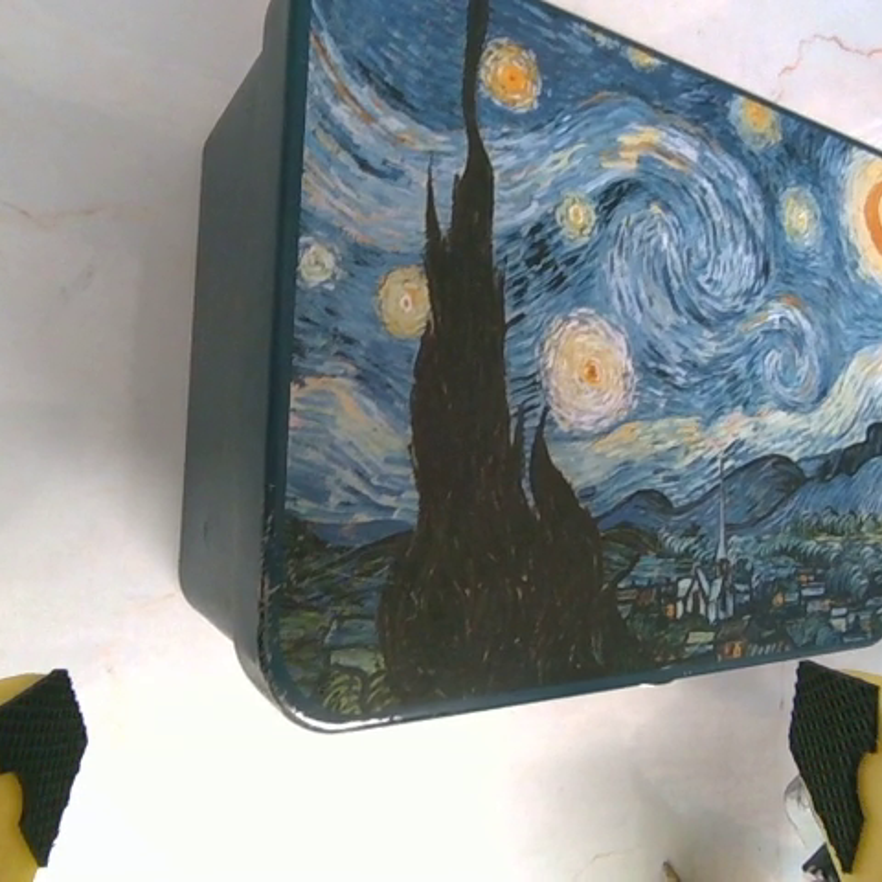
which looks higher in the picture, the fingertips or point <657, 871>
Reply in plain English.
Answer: The fingertips are higher in the picture.
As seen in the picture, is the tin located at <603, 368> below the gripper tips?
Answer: No.
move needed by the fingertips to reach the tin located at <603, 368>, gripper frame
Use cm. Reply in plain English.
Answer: 3.3 cm right, 2.5 cm up and 6.1 cm forward, gripper frame.
